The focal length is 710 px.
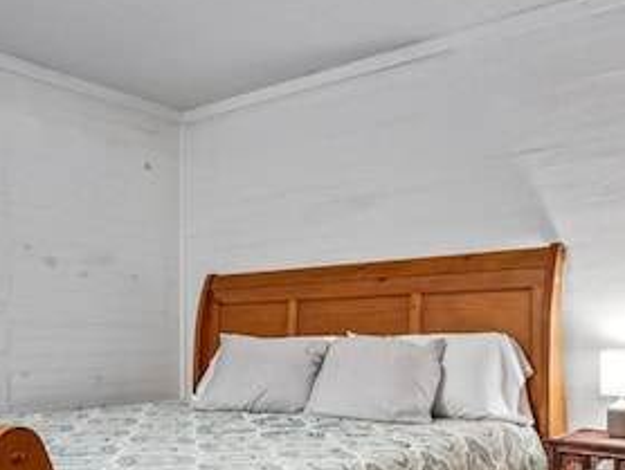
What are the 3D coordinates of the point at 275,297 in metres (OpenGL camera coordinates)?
(-0.19, -0.35, -3.89)

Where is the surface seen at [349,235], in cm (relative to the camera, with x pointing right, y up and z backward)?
(20, -1, -372)

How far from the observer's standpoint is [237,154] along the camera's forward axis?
4.31 metres

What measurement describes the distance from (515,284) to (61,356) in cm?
239

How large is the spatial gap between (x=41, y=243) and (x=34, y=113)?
0.66 metres

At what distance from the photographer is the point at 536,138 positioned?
310 cm

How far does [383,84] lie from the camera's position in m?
3.70

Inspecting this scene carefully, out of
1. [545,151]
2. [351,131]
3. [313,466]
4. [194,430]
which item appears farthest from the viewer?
[351,131]

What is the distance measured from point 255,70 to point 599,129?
1841 millimetres

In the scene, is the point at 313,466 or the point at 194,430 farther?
the point at 194,430

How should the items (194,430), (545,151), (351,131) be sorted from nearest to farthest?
(194,430)
(545,151)
(351,131)

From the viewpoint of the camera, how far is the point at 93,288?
4047 mm

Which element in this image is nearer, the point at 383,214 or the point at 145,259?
the point at 383,214

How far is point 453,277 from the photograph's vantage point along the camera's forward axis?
3239 millimetres

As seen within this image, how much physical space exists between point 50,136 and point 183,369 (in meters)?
1.51

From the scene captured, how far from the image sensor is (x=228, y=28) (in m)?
3.45

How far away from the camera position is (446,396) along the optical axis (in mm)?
2824

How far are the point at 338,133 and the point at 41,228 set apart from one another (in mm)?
1597

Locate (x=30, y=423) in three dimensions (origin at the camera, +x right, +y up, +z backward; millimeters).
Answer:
(-1069, -733, -2798)

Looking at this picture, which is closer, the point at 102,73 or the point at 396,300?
the point at 396,300

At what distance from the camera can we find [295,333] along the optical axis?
148 inches

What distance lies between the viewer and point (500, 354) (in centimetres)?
286

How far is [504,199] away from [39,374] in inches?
97.9
